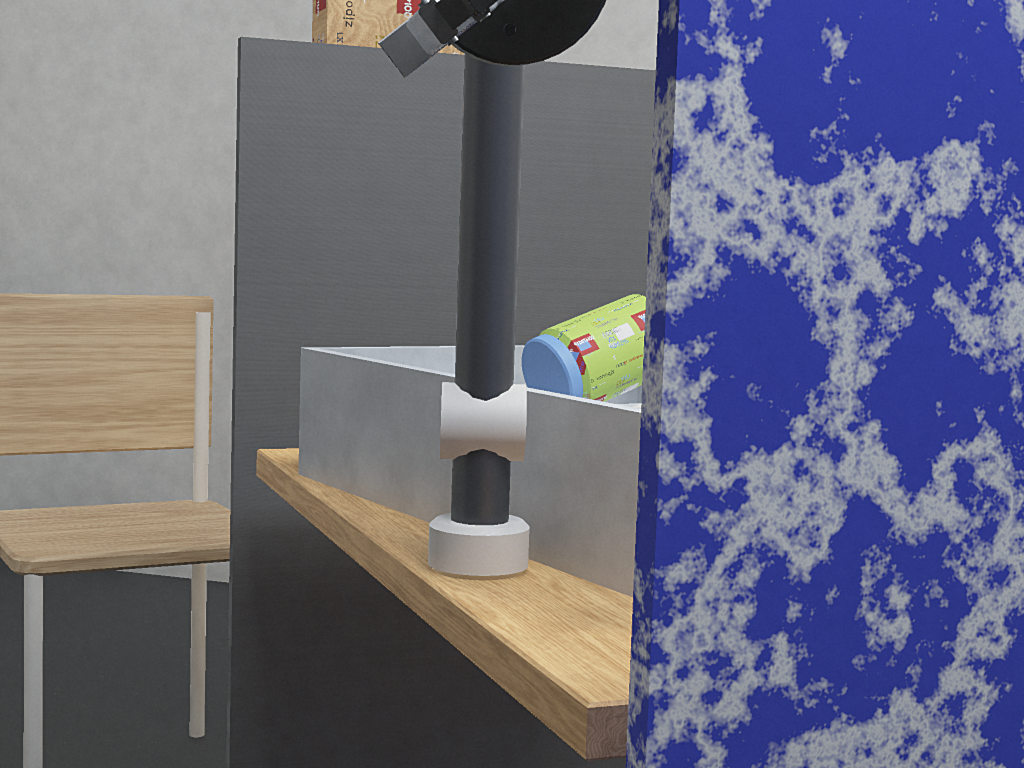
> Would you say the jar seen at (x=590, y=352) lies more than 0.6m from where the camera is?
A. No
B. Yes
B. Yes
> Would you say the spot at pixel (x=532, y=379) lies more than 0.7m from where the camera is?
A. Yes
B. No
A. Yes
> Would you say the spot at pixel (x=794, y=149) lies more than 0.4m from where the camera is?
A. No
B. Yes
B. Yes
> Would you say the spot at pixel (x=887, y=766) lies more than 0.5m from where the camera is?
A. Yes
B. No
A. Yes
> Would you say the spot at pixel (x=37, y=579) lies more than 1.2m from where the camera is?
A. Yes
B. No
A. Yes
